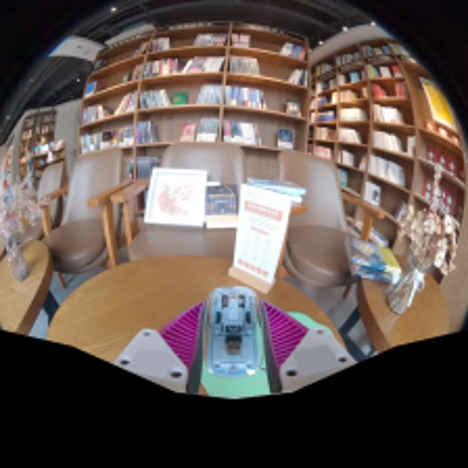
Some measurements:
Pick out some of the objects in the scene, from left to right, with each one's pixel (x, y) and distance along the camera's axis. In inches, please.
white framed picture: [176, 195]; 34.0 in
dark blue book: [222, 199]; 34.6 in
brown leather chair: [224, 161]; 36.1 in
white sign with wooden base: [264, 216]; 13.5 in
dark blue book: [285, 136]; 67.6 in
brown leather chair: [316, 255]; 28.5 in
dark blue book: [366, 253]; 18.8 in

